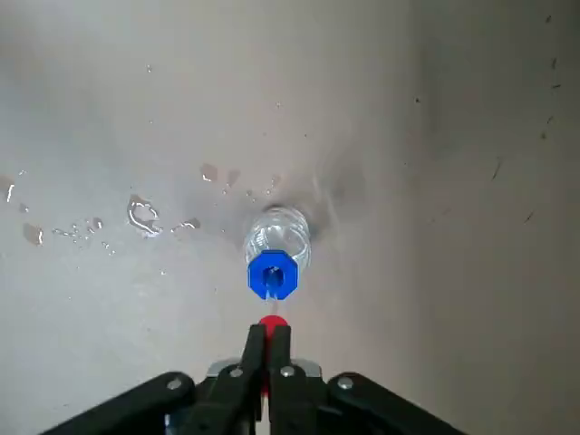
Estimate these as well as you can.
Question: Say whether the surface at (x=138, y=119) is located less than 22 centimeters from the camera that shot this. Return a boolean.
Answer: false

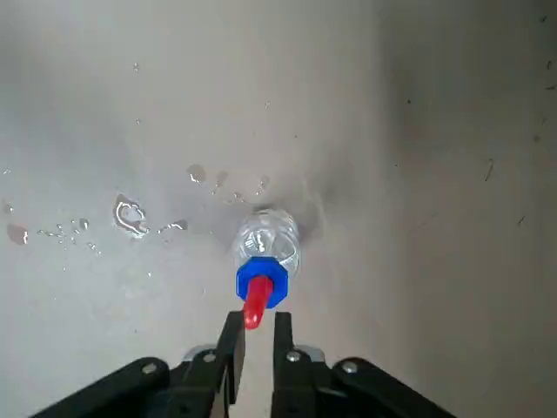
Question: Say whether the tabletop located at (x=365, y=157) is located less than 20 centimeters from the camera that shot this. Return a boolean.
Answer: false

